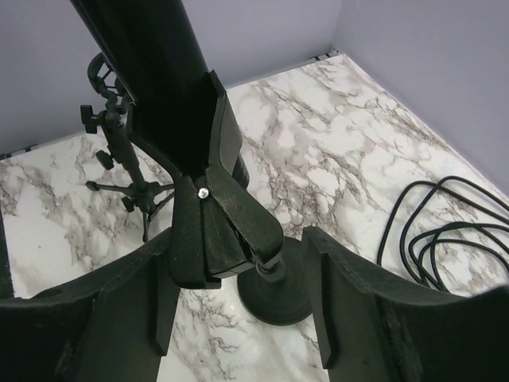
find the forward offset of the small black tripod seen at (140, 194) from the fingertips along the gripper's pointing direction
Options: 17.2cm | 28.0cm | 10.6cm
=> 17.2cm
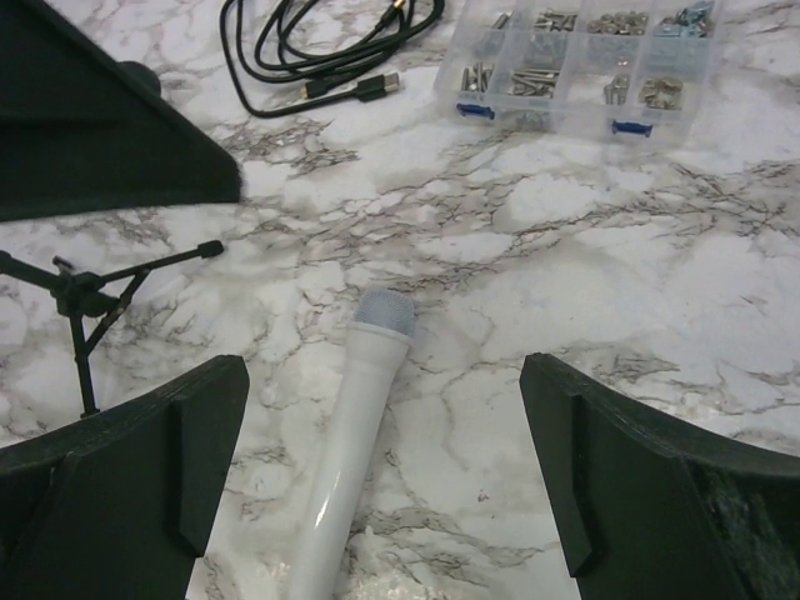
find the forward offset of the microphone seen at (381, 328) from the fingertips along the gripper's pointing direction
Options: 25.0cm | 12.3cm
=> 12.3cm
